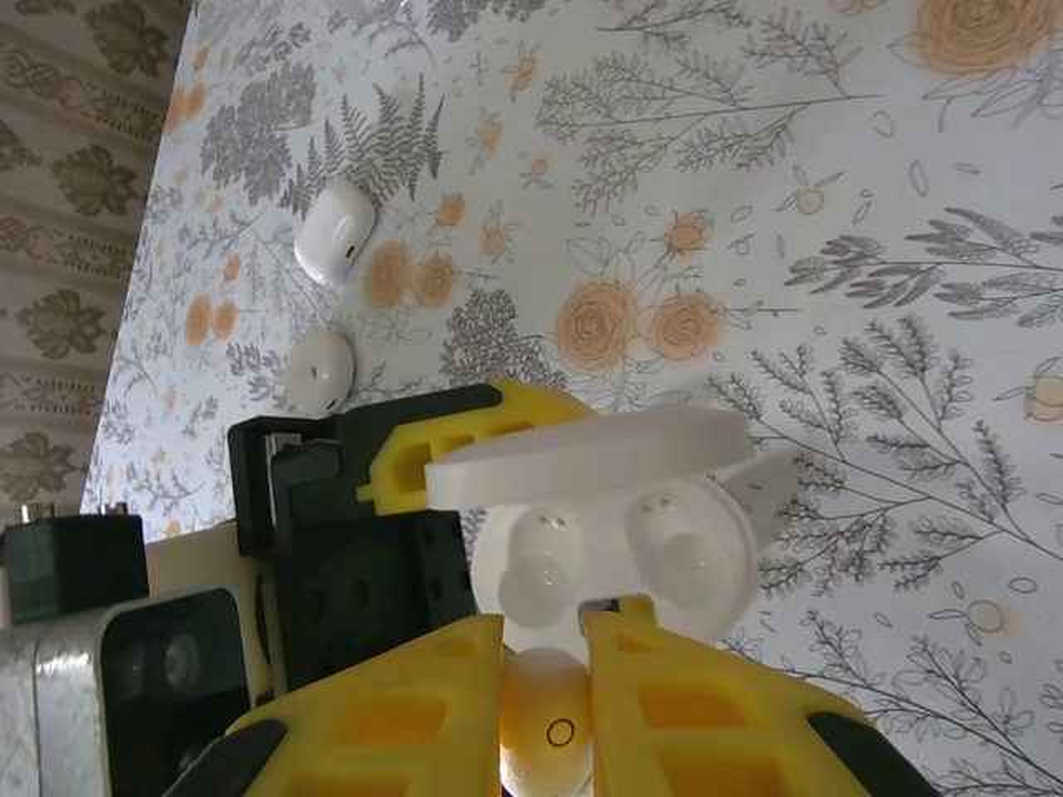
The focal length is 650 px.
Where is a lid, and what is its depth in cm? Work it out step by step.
Position in the image: (603, 452)
Opposite edges: (427, 483), (744, 428)
Size in the image = sqrt((744 - 427)^2 + (483 - 428)^2) = 322 px
Real size: about 5.5 cm
Depth = focal length * real size / size in the image = 650 * 5.5 / 322 = 11.1 cm
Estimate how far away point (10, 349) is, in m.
0.59
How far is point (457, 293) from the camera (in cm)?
33.7
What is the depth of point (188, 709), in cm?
10.1
